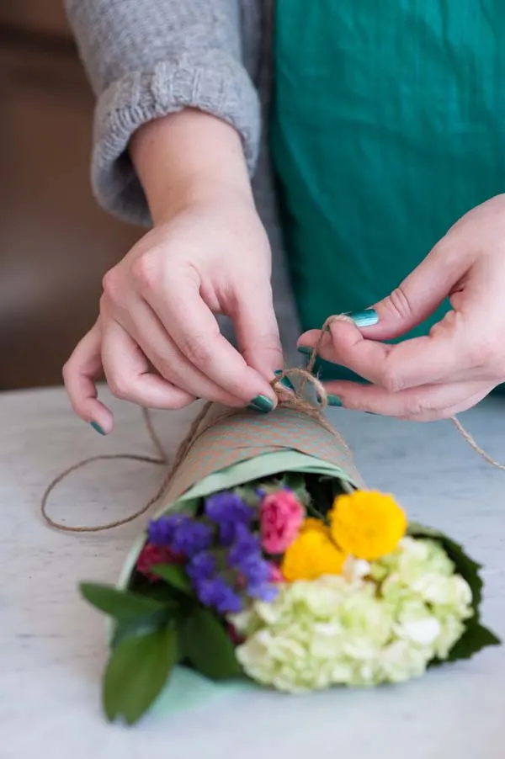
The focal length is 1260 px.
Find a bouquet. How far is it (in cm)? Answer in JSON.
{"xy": [283, 574], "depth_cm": 62.9}
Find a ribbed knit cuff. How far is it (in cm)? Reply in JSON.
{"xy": [158, 102], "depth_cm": 85.6}
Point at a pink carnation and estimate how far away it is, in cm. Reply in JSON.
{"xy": [279, 520], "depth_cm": 63.3}
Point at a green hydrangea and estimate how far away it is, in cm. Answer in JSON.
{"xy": [358, 623], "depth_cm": 61.3}
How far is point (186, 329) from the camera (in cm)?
74.4
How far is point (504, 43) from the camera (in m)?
0.87
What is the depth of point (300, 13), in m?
0.94
